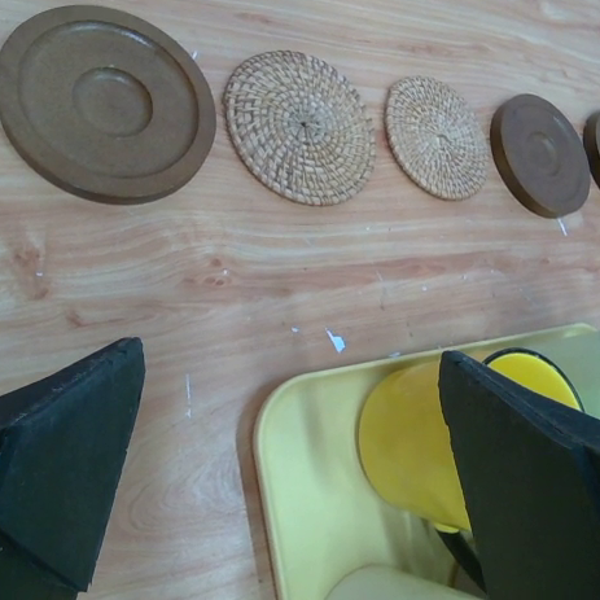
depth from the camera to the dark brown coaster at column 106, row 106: approx. 26.3 cm
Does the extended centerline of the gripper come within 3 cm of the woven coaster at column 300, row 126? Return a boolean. false
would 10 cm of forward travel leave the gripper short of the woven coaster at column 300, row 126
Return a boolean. true
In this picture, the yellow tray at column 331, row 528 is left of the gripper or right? right
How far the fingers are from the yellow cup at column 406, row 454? approx. 12.7 cm
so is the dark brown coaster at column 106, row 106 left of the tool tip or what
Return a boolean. true
